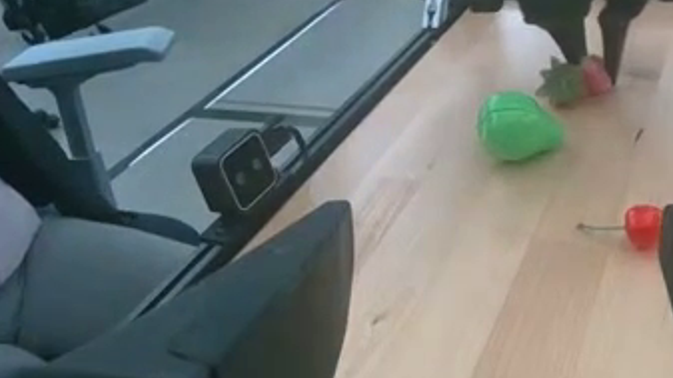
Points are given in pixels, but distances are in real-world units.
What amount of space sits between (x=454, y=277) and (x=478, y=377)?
7.3 cm

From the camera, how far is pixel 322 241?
0.09 metres

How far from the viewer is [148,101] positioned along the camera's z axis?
2977 mm

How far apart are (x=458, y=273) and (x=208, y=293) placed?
1.049 ft

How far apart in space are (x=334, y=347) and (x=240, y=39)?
341.0 centimetres

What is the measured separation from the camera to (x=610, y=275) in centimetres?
34.3

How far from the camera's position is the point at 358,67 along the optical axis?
9.045 ft

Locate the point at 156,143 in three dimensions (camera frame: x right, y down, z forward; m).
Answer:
(-0.669, -0.182, 2.617)

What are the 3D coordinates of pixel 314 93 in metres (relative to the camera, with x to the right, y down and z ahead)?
(-0.080, -0.389, 2.647)

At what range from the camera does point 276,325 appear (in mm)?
71

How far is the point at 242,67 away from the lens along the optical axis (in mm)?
3068

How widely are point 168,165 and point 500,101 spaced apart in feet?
6.95

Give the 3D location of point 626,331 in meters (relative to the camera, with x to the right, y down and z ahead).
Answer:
(0.145, 0.072, 0.311)

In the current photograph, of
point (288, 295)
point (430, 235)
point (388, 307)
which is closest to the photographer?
point (288, 295)

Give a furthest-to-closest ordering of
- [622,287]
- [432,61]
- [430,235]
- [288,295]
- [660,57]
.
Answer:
[432,61], [660,57], [430,235], [622,287], [288,295]

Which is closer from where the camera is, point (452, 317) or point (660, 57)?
point (452, 317)

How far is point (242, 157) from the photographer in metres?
0.46

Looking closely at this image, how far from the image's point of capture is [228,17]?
3.74 m

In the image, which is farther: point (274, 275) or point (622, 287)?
point (622, 287)

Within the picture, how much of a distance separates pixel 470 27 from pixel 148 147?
209.9 centimetres

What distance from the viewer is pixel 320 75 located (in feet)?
9.18

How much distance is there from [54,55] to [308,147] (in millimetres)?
614

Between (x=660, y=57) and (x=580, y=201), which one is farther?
(x=660, y=57)
